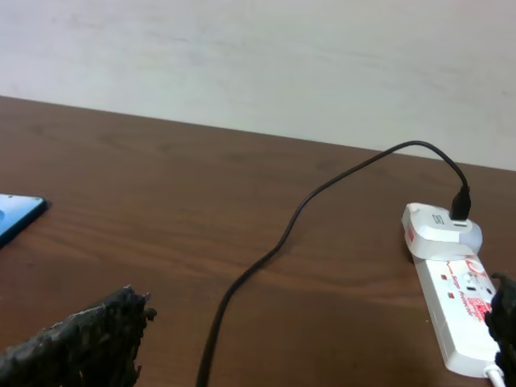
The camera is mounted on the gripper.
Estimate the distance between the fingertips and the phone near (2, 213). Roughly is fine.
That's about 0.40 meters.
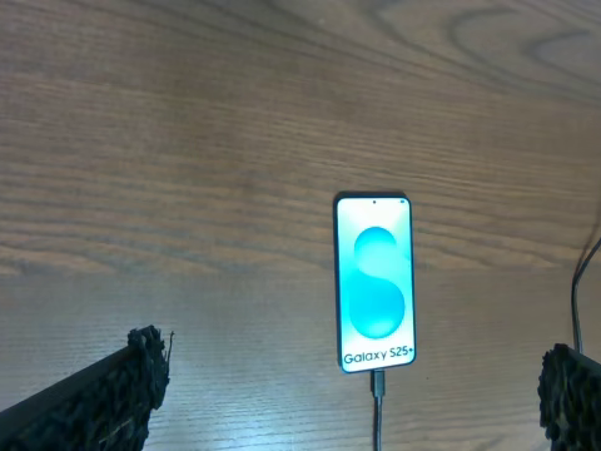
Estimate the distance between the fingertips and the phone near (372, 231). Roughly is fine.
That's about 0.28 meters.
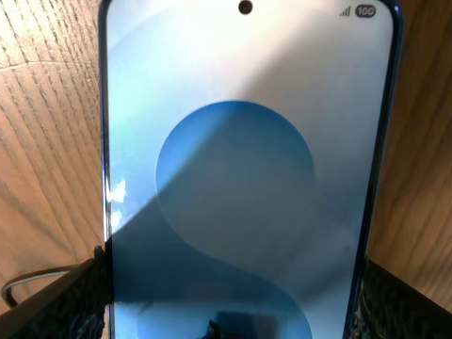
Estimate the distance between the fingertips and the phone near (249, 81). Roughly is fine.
That's about 0.06 meters.
